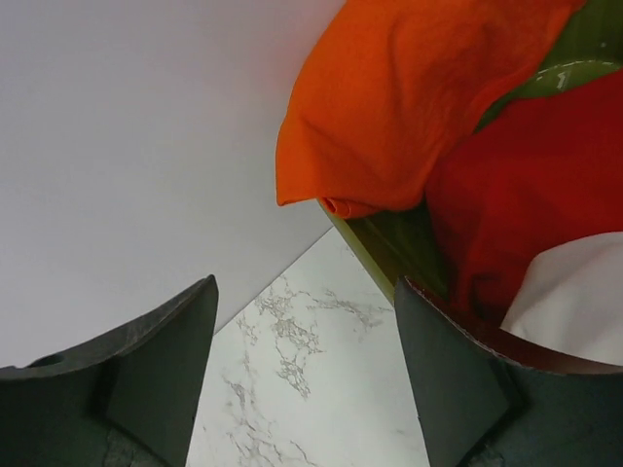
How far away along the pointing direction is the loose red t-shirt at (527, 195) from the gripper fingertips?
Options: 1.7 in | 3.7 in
3.7 in
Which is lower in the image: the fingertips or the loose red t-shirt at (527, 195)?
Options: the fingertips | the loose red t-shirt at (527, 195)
the fingertips
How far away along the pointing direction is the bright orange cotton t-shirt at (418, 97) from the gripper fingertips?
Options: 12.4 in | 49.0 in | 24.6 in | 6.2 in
6.2 in
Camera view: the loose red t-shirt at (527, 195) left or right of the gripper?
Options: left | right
right
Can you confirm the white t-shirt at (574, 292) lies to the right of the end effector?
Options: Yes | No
Yes
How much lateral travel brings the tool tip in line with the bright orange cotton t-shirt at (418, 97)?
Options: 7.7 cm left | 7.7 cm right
7.7 cm right
